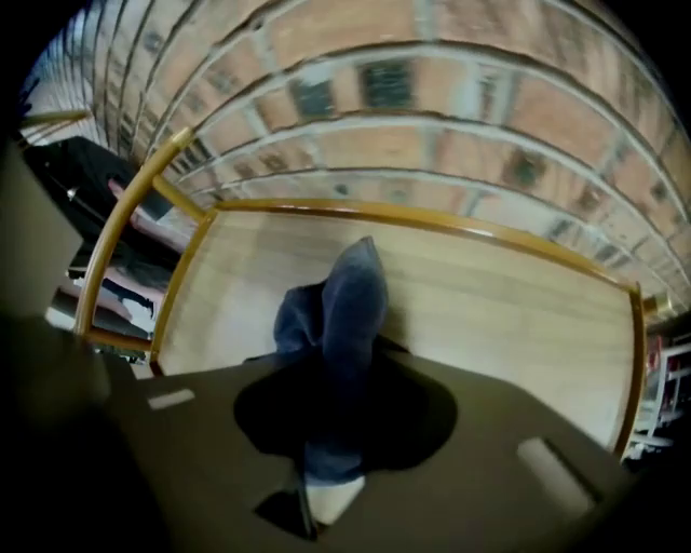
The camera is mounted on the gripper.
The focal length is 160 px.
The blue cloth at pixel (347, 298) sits 8.8cm from the camera.
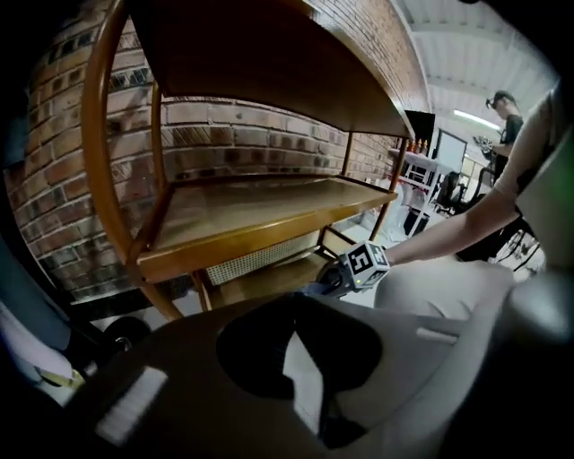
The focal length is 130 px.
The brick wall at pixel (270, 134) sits 40.4cm from the camera.
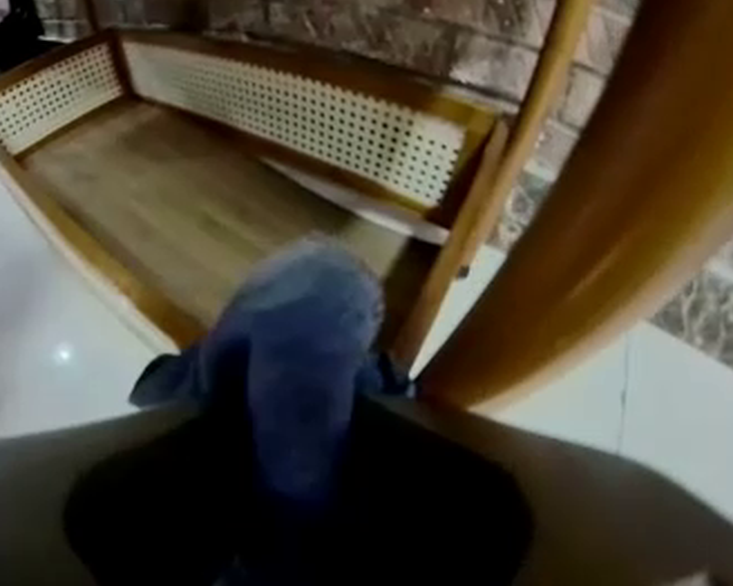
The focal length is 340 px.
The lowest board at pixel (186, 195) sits 38.2cm from the camera.
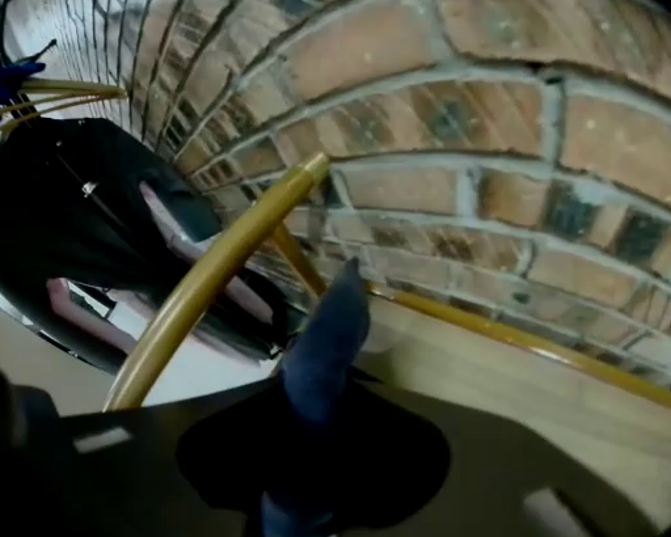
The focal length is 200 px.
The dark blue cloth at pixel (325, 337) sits 8.8cm from the camera.
